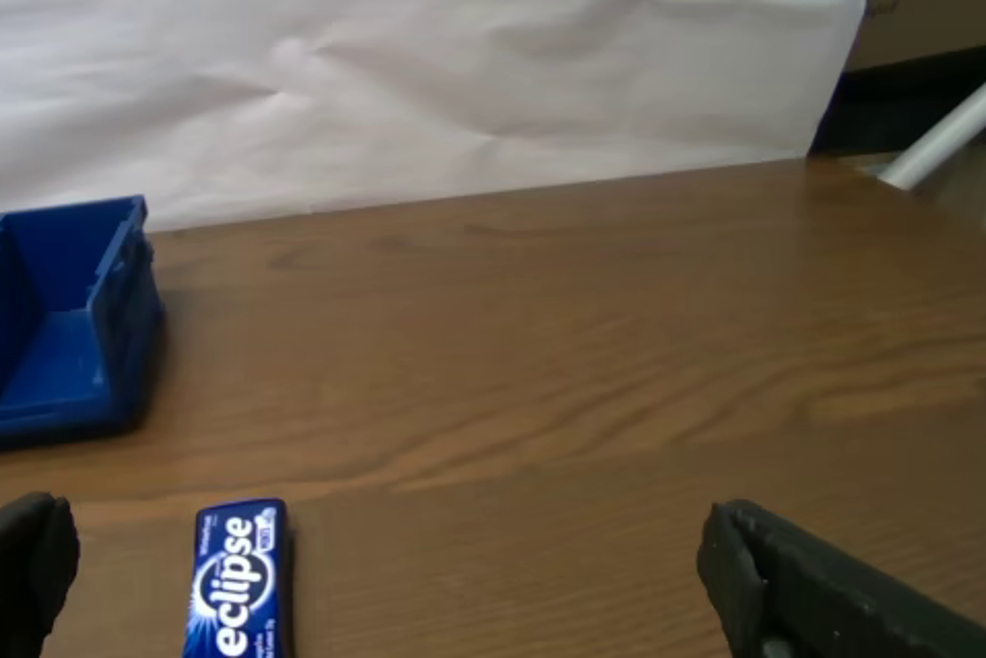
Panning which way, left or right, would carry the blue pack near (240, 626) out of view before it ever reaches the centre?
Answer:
right
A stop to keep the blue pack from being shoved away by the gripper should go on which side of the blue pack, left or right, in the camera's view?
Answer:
left
